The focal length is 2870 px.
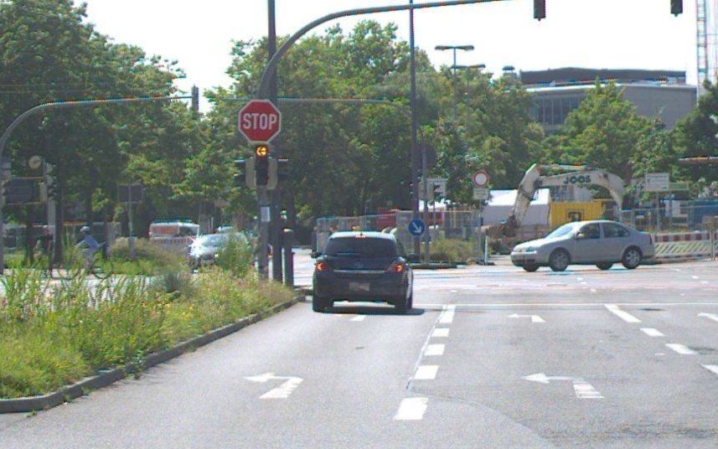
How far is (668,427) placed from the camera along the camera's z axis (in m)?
21.7

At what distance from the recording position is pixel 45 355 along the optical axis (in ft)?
81.0

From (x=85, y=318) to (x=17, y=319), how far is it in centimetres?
248

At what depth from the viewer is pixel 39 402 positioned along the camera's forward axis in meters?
22.9

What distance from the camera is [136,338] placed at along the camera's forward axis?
28.4 m

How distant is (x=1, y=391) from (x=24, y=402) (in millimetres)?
446

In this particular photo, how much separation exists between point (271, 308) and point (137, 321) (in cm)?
1460

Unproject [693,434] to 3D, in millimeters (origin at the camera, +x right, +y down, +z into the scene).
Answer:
(2467, 1538, 21102)

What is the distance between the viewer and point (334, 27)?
60.0 metres

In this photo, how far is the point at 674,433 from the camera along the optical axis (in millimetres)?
21135

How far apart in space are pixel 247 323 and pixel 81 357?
15.1 metres

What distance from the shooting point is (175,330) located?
31173mm

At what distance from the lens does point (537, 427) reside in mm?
21582

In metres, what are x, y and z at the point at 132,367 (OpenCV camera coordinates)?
(-2.20, 1.39, 28.17)

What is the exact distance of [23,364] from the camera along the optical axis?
23734 mm

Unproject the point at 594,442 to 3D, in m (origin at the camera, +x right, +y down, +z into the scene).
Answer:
(1.65, 1.52, 20.00)
